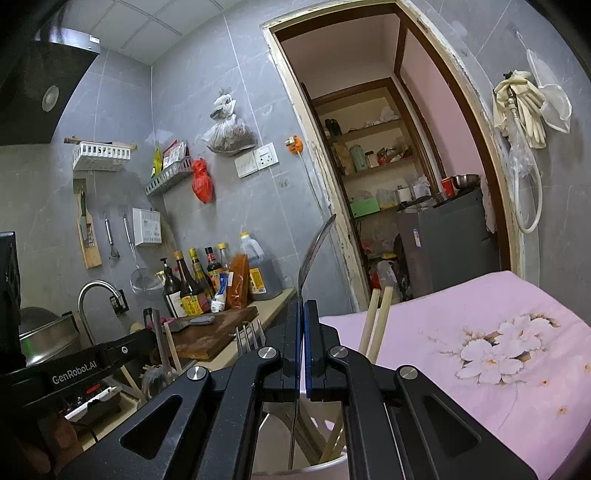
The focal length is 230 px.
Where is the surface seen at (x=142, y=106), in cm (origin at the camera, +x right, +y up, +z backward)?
(-87.2, 80.7, -86.4)

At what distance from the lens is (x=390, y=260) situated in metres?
1.726

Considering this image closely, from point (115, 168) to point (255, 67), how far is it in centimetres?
74.1

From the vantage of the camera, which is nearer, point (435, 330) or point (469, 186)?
point (435, 330)

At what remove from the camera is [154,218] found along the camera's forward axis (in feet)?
2.702

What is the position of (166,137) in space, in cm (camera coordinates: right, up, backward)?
(-67.1, 57.1, -92.2)

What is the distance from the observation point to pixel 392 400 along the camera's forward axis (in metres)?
0.062

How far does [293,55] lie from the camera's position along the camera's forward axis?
1505 mm

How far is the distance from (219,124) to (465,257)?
1.329m

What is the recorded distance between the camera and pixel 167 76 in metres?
0.871

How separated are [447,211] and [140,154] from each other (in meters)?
1.566

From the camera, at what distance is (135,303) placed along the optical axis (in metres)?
0.701

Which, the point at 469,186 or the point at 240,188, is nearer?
the point at 240,188

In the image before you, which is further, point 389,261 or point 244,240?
point 389,261

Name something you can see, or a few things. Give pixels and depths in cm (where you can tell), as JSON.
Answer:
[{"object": "pink flowered cloth", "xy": [480, 317], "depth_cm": 27.3}, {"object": "steel spoon", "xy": [314, 250]}]

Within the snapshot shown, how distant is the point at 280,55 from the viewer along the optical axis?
0.710 meters

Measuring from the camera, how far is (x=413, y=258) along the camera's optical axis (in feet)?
4.251

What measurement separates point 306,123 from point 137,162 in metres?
0.807
